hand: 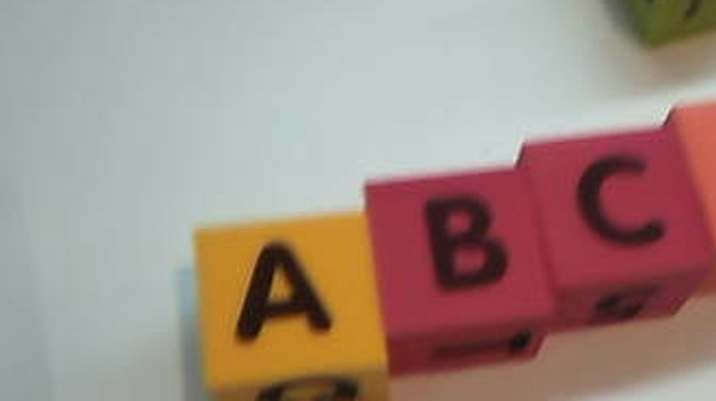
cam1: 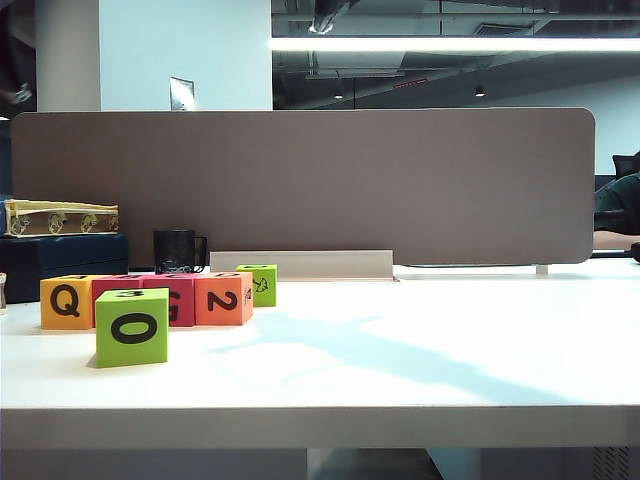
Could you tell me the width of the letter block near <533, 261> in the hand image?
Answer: 4.9 centimeters.
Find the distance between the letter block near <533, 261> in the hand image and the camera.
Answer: 28.9 centimeters.
